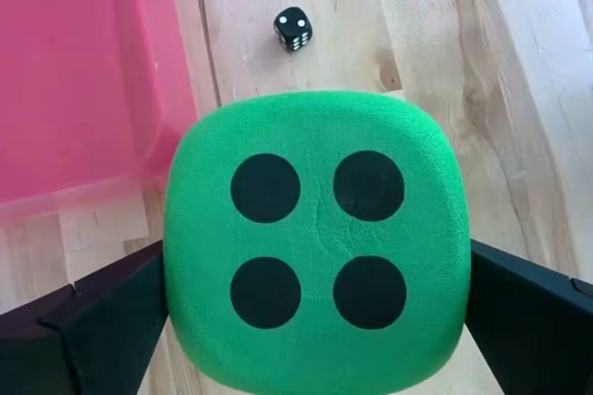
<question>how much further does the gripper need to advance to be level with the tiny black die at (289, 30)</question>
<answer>roughly 8.1 cm</answer>
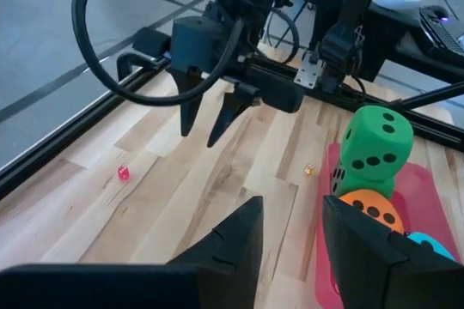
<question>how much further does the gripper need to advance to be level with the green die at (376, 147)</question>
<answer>roughly 24.1 cm</answer>
